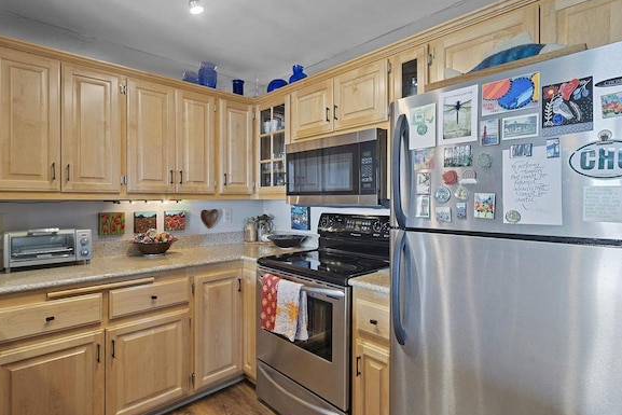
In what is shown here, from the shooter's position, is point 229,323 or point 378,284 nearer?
point 378,284

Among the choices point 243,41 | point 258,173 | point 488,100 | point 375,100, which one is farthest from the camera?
point 258,173

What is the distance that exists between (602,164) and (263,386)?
83.3 inches

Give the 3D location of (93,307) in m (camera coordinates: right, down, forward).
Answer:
(-1.14, 0.53, 1.84)

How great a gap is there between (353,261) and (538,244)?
127 cm

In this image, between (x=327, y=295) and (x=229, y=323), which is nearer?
(x=327, y=295)

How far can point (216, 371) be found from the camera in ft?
7.69

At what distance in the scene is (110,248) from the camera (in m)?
2.46

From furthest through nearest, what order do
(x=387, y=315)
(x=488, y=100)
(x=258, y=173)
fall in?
(x=258, y=173)
(x=387, y=315)
(x=488, y=100)

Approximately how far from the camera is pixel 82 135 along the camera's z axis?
209 centimetres

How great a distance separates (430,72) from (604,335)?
4.53 ft

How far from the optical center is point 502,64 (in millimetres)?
1220

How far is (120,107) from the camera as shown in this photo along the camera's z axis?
2232 millimetres

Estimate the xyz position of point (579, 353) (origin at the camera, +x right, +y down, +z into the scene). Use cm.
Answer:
(73, 39, 95)

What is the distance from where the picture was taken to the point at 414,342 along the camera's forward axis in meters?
1.32

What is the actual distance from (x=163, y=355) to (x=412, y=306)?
1584 millimetres

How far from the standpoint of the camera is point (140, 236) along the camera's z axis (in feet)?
8.14

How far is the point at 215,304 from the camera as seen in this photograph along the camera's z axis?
2.33m

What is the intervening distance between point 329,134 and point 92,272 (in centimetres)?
161

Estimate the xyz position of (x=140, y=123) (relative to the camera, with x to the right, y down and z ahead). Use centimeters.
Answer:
(-113, -56, 232)

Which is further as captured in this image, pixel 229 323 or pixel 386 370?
pixel 229 323

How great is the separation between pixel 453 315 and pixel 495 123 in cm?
65

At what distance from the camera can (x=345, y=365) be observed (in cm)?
175
